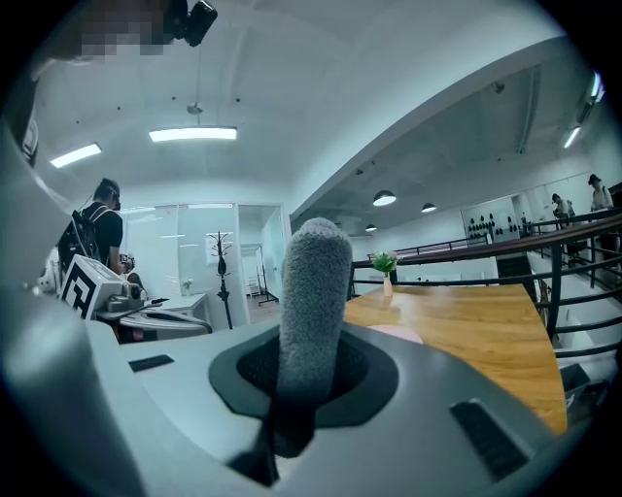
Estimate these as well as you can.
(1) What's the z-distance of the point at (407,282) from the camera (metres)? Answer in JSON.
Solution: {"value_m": 1.1}
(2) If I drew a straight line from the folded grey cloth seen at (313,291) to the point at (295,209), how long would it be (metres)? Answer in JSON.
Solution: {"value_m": 3.1}
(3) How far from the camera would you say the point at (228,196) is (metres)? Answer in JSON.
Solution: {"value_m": 2.6}
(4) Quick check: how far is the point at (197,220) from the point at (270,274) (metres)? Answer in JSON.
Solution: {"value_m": 2.6}
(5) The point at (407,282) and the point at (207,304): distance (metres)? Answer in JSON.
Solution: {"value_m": 3.0}
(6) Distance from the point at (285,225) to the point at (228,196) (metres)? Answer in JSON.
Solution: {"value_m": 1.3}
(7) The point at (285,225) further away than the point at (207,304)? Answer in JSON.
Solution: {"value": true}
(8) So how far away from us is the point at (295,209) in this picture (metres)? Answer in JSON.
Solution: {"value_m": 3.0}
